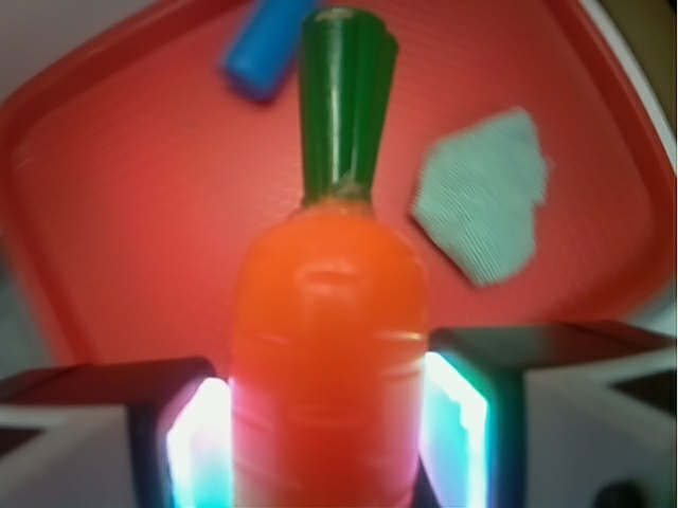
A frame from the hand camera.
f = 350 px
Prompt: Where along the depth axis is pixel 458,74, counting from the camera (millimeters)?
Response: approximately 216 mm

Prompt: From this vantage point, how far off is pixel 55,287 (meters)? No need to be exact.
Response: approximately 0.21 m

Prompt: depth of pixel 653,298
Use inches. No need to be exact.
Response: approximately 8 in

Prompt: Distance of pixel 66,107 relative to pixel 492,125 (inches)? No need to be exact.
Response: approximately 11 in

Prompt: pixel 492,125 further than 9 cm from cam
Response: yes

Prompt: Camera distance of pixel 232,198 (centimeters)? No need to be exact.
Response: approximately 21 cm

